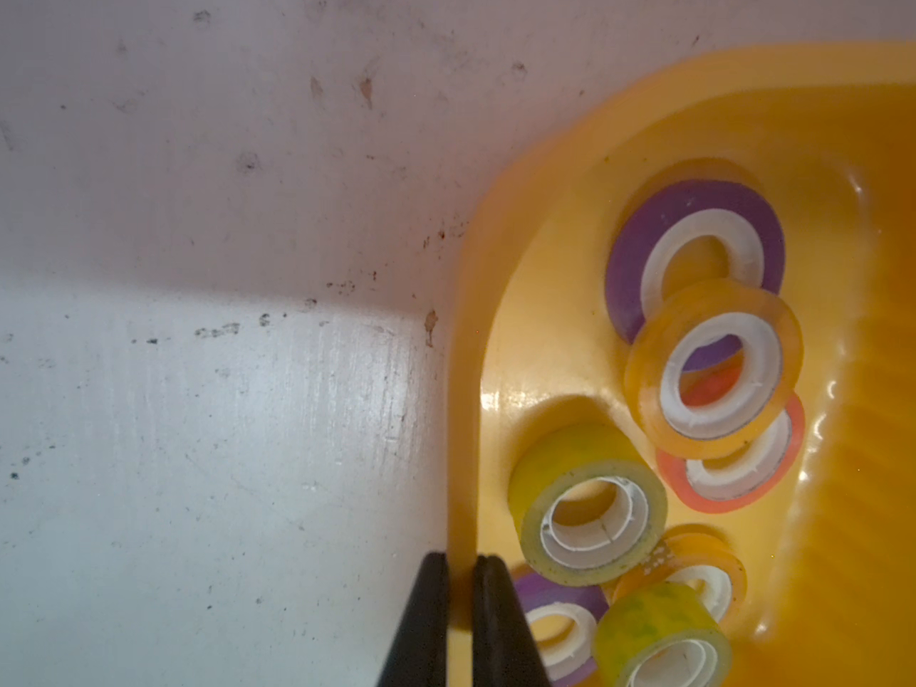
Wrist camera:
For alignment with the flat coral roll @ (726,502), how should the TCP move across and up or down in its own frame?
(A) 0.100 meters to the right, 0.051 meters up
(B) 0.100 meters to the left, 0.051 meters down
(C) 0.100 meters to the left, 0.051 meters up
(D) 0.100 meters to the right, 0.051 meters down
(D)
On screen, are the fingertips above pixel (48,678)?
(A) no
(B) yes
(B)
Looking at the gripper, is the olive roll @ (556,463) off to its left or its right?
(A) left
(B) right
(B)
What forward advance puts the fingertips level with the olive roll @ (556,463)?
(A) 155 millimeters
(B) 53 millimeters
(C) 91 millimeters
(B)
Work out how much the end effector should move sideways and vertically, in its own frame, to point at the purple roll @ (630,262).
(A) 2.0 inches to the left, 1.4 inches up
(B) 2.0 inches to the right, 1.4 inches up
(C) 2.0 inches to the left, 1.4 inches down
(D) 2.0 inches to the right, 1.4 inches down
(B)
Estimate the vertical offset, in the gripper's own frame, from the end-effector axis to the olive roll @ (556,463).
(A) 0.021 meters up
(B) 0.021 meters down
(B)
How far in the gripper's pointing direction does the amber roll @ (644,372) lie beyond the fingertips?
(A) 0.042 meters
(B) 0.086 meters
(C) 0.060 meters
(C)
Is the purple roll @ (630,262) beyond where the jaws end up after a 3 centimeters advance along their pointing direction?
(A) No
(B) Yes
(B)
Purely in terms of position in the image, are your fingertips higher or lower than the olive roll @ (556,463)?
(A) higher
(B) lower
(B)
